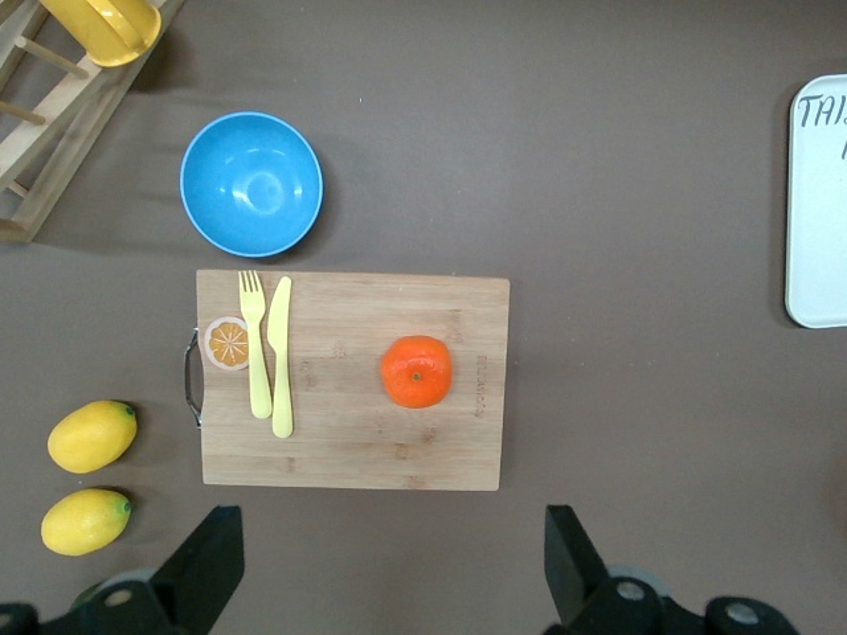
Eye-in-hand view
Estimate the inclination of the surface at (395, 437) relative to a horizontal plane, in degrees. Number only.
1
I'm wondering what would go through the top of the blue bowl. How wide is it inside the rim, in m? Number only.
0.12
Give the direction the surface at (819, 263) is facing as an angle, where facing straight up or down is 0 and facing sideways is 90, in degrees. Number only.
3
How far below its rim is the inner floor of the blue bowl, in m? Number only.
0.04
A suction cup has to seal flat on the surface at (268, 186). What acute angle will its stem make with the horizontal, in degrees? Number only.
85
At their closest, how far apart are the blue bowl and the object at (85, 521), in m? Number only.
0.29
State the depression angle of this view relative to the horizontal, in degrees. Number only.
83
